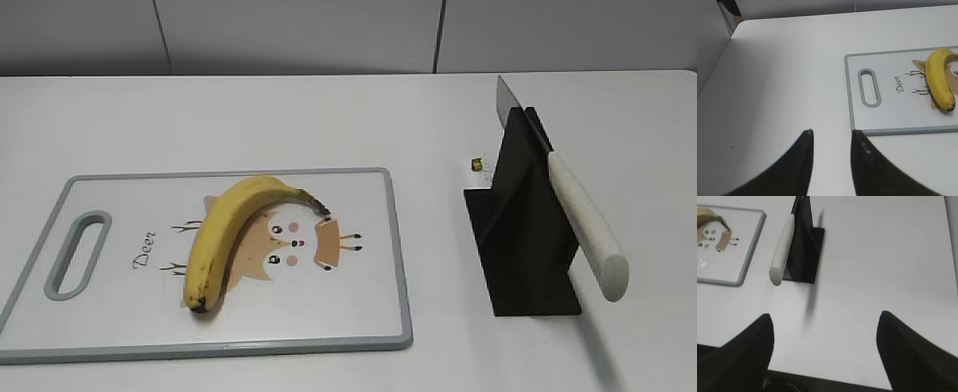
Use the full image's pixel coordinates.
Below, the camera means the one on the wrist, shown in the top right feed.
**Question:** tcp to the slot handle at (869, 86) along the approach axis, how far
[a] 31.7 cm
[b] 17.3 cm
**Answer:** [a]

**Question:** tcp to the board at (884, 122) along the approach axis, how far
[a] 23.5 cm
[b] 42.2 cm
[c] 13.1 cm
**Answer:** [a]

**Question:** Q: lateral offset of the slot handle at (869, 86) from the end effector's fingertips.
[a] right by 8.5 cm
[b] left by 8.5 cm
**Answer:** [a]

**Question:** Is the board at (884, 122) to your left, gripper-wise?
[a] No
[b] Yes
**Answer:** [a]

